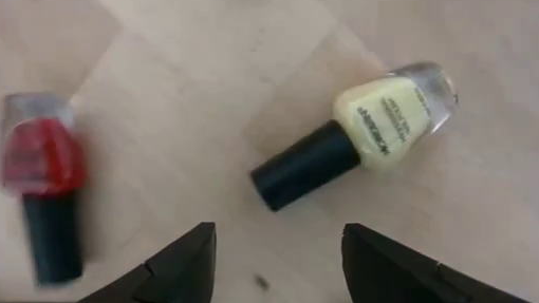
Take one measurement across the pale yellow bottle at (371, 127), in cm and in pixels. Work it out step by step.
Actual span ~ 6.7 cm
Opposite edges: (253, 177), (455, 92)
Span in pixels = sqrt((455 - 253)**2 + (177 - 92)**2) = 219 px
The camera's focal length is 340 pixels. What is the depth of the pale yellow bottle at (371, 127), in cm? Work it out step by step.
Distance from the camera = focal length * actual span / span in pixels = 340 * 6.7 / 219 = 10.4 cm
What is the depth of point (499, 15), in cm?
9.9
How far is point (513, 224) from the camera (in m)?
0.109
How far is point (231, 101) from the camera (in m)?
0.109
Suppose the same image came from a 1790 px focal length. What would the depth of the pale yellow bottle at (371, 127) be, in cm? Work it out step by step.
Distance from the camera = focal length * actual span / span in pixels = 1790 * 6.7 / 219 = 54.8 cm
